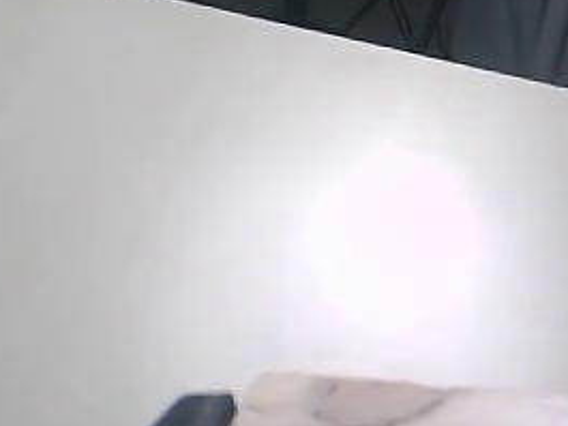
Query: Which is closer to where the photo was taken from, the surface at <558, 414> or the surface at <206, 9>? Reply in plain English.
Result: Going with the surface at <558, 414>.
Query: What is the distance between the camera and the surface at <320, 174>? Reply in plain English.
Result: Looks like 63.4cm.
Query: closest to cam between the surface at <504, 20> and the surface at <466, 82>? Reply in plain English.
Result: The closer one is the surface at <466, 82>.
Query: I'd like to know the distance between the surface at <361, 86> and the surface at <320, 174>. Reply in plain English.
Result: Estimated: 14.2cm.
Query: Along the viewing direction, how far away is the surface at <125, 320>? Reply in plain English.
Result: 49.0cm or so.
Query: Tell me how far it is between the surface at <558, 414> and the surface at <206, 9>. Reply in plain English.
Result: Somewhere around 74.9cm.
